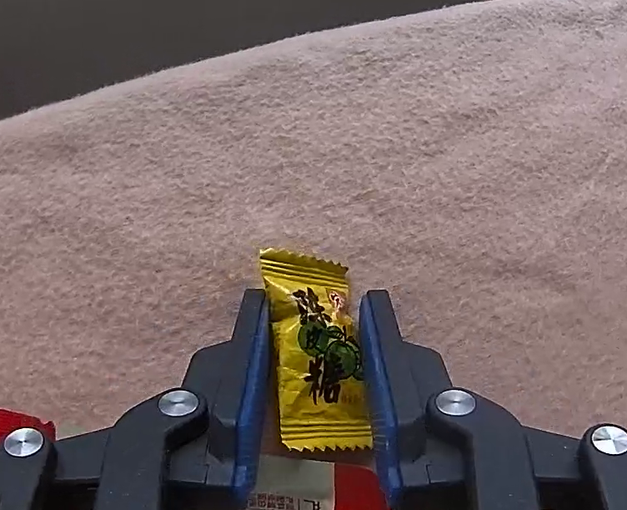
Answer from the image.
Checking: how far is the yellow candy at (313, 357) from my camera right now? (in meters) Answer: 0.110 meters
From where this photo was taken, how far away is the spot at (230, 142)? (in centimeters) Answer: 15.3 centimeters
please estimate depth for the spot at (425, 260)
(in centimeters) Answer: 13.6 centimeters
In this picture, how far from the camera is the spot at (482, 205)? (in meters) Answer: 0.144 meters
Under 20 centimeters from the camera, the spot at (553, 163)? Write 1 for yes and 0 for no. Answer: 1
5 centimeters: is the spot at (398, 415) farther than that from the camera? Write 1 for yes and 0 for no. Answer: 1
